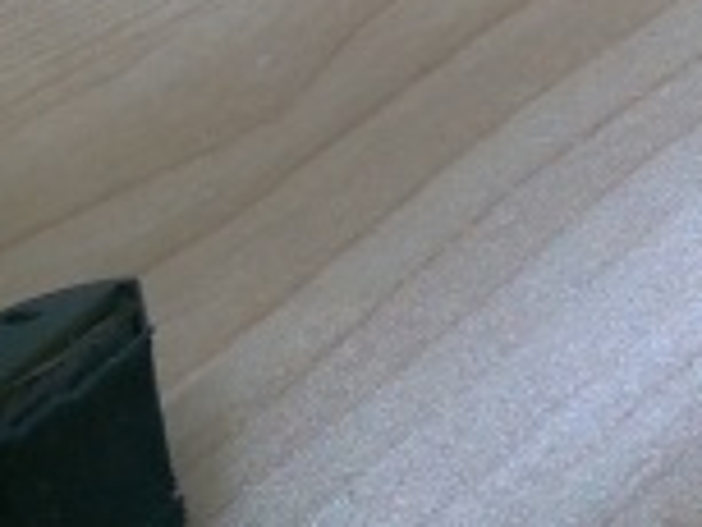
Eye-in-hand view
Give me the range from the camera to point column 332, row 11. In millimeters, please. Approx. 125 millimeters.
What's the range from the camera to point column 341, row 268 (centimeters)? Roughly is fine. Approx. 11 centimeters.
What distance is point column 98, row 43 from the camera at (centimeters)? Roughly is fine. Approx. 13 centimeters.
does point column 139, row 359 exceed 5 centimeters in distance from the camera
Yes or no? Yes.
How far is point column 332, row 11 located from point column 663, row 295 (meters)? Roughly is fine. Approx. 0.05 meters.
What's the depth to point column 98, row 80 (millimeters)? Approx. 125 millimeters.
